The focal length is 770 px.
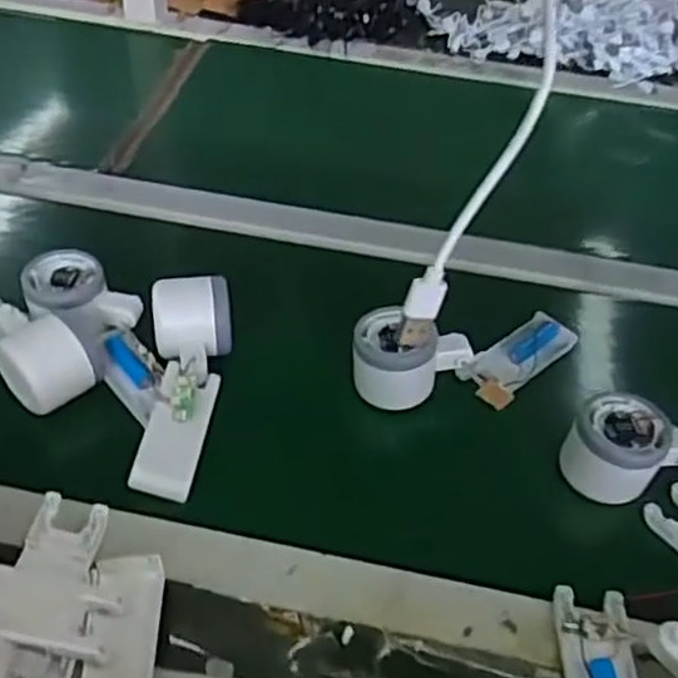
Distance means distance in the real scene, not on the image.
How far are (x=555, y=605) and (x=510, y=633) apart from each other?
3.2cm

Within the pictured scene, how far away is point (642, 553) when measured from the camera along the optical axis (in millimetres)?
499

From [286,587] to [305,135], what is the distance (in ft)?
2.15

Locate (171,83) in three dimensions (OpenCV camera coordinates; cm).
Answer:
(-18.5, -27.6, 85.7)

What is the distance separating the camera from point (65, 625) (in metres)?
0.40

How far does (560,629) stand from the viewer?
17.12 inches

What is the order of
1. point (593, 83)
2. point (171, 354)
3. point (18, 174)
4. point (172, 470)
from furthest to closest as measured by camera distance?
point (593, 83) → point (18, 174) → point (171, 354) → point (172, 470)

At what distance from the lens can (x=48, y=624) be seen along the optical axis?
39.5 cm

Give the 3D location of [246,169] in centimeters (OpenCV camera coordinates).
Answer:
(-12.1, -21.3, 100.3)

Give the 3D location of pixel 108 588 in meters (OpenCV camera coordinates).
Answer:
(-0.130, 0.140, 0.415)

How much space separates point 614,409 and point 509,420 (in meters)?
0.08

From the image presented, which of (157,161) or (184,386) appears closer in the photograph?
(184,386)

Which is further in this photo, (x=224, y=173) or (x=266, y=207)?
(x=224, y=173)

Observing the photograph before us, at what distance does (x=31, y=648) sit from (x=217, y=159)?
728 millimetres

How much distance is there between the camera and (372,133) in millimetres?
940

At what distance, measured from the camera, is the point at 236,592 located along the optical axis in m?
0.45

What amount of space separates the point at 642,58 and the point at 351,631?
0.76 m

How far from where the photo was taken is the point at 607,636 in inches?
17.13

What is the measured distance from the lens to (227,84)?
966 millimetres

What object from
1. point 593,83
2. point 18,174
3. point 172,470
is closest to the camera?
point 172,470

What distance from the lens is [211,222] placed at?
2.367 ft

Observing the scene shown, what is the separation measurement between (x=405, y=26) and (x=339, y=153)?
171 millimetres
